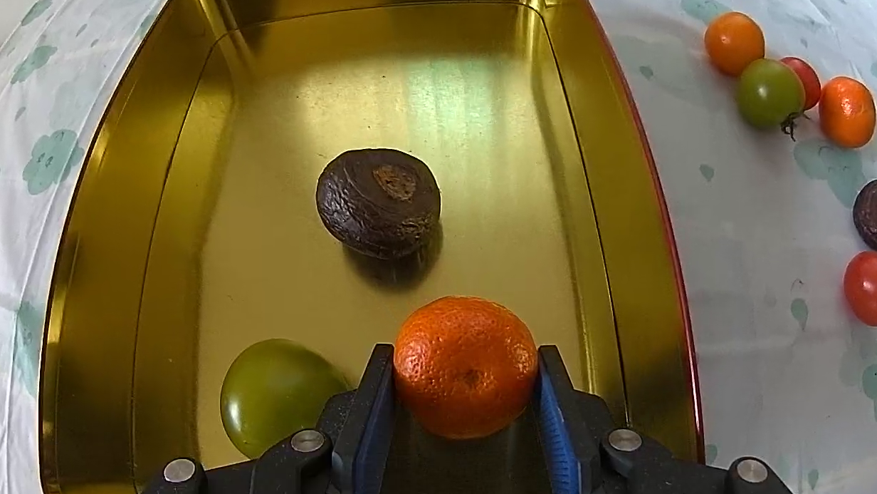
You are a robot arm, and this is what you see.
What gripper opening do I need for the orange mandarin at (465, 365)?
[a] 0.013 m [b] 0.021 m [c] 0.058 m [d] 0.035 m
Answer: d
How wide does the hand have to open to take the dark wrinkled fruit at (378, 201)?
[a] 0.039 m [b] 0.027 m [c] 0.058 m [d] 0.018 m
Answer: a
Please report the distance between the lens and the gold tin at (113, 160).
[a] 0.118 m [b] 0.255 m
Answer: a
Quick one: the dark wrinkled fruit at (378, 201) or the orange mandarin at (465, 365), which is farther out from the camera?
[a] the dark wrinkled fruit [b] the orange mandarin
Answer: a
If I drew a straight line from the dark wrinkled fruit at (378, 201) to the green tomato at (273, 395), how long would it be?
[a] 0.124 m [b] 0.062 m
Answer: b
